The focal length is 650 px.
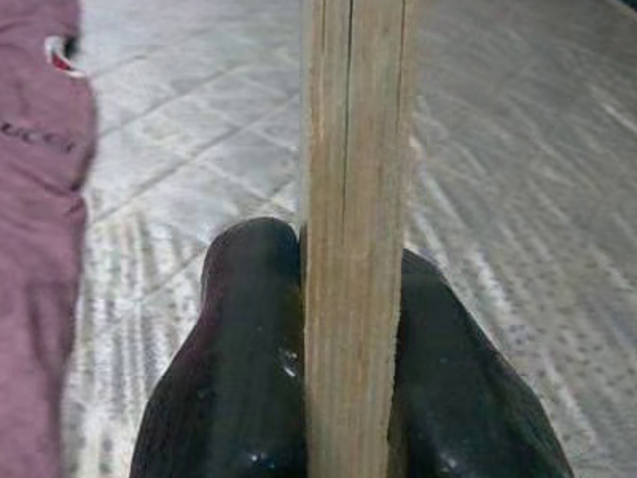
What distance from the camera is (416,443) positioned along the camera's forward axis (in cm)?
6.0

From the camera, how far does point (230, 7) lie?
3.246ft

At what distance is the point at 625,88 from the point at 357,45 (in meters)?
1.140

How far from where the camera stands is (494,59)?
1048 mm

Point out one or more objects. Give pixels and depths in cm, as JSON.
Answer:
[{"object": "book", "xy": [357, 160], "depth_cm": 6.2}]

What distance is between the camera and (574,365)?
575mm

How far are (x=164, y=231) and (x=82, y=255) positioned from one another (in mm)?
79

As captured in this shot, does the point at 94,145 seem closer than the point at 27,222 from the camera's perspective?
No

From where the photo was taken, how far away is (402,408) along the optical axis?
62 mm

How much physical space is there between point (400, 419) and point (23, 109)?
692 mm

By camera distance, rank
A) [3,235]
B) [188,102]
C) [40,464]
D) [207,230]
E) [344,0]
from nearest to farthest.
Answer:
[344,0] < [40,464] < [3,235] < [207,230] < [188,102]

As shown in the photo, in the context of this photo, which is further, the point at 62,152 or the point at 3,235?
the point at 62,152

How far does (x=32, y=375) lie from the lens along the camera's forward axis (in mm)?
419

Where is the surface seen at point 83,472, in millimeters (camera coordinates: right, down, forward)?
(-152, 150, 413)

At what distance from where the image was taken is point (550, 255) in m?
0.688

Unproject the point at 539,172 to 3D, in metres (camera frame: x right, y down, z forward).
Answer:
(0.268, -0.081, 0.809)

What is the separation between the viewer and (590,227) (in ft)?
2.442

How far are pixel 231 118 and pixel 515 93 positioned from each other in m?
0.451
